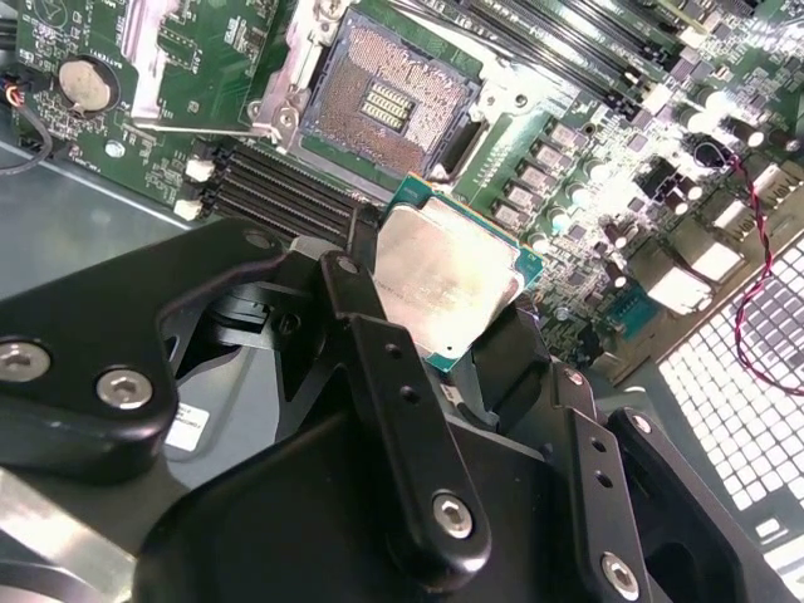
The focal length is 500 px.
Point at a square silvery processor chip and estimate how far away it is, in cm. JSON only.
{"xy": [442, 280], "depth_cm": 14.6}
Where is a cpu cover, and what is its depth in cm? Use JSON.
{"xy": [155, 53], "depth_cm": 14.9}
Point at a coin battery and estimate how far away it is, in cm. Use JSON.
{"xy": [83, 84], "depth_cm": 20.0}
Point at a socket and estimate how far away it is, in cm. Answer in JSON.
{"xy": [378, 106], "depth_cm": 20.4}
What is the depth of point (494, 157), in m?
0.216
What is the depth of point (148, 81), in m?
0.153
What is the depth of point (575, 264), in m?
0.246
